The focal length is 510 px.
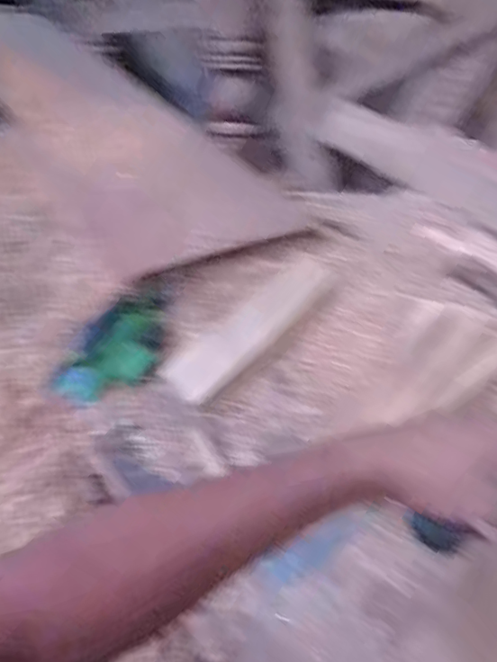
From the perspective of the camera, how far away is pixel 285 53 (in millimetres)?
1603

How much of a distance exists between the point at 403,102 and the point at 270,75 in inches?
21.43

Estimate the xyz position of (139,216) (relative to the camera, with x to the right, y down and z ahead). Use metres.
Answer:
(-0.378, -0.397, 1.774)

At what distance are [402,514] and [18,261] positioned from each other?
915 millimetres

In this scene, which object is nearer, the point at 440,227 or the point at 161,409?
the point at 161,409

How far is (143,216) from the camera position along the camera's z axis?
1.781 m

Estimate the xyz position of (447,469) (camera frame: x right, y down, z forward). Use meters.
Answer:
(0.135, 0.094, 0.348)

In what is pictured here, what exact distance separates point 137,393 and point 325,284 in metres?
0.416

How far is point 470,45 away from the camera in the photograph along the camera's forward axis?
1.122m

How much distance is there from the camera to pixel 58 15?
2.090 metres

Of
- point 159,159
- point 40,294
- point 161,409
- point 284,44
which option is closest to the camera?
point 161,409

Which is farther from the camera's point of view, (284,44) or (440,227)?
(284,44)

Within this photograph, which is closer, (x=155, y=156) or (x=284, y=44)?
(x=284, y=44)

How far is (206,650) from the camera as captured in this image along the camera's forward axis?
1128 millimetres

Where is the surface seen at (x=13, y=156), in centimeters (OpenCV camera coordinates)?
(-77.4, -57.8, 169.4)

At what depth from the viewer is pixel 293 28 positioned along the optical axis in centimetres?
156.2

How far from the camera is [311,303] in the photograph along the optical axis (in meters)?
0.999

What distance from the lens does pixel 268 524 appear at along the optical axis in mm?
327

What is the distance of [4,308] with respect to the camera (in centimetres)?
107.0

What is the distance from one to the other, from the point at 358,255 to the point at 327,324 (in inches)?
7.07

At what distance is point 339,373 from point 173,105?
1.582m

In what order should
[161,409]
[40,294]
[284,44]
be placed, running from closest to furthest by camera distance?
[161,409], [40,294], [284,44]

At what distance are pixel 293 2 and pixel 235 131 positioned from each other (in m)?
0.420
